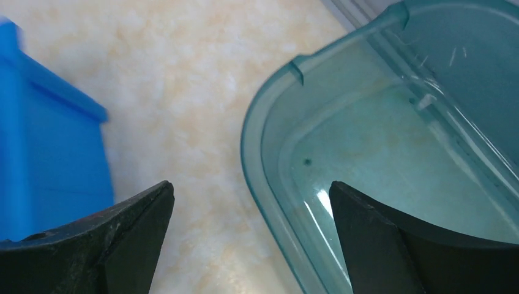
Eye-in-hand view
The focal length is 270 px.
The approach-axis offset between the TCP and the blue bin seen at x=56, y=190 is 2 centimeters.
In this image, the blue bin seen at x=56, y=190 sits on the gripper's left.
